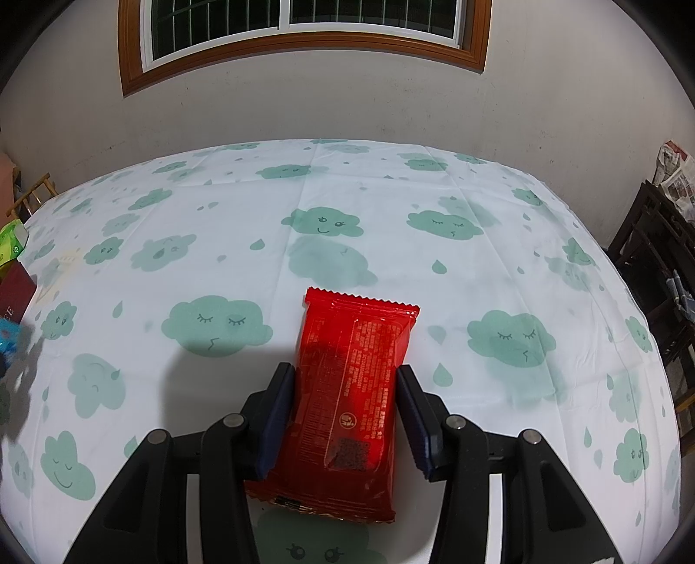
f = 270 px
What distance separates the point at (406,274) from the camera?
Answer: 175 millimeters.
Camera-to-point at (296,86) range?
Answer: 747 millimeters.
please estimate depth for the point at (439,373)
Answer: 129 millimeters.
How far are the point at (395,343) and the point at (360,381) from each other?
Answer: 25 millimeters.
